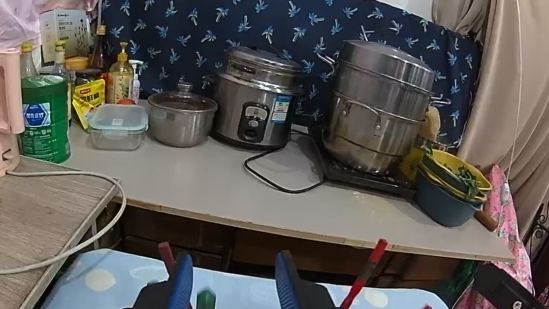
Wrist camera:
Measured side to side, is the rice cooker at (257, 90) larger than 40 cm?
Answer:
No.
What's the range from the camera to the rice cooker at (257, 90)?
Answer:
~74.8 cm.
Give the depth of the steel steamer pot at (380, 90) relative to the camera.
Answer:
~62.9 cm.
